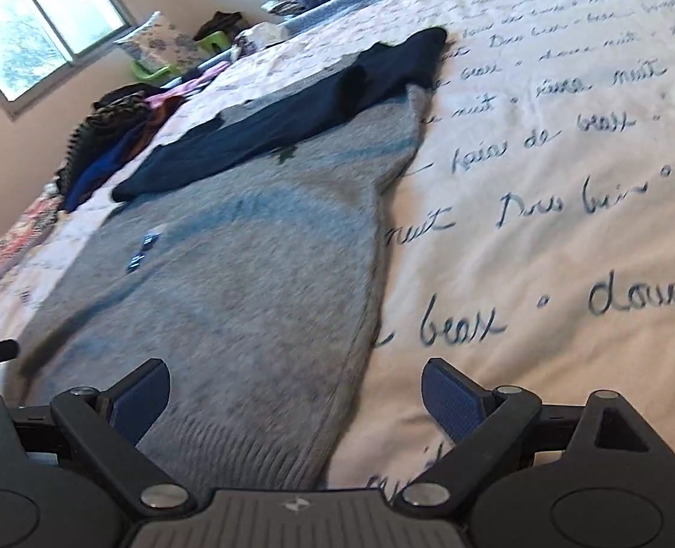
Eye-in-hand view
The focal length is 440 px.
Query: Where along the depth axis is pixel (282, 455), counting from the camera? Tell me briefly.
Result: Depth: 0.164 m.
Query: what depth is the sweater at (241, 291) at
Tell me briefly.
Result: Around 0.257 m.
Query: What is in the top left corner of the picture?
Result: A window
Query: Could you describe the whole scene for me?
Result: A gray and dark navy knitted garment is spread out on a pale bedspread printed with cursive writing. Behind it are a pile of dark and colorful clothes, a patterned cushion and a bright window. The black jaws of a gripper with blue pads reach in along the bottom edge.
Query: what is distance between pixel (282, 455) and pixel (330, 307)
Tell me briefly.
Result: Somewhere around 0.074 m.
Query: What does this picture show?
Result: It shows a robot gripper's view of a gray and navy sweater laid out on a bed with a script-printed cover.
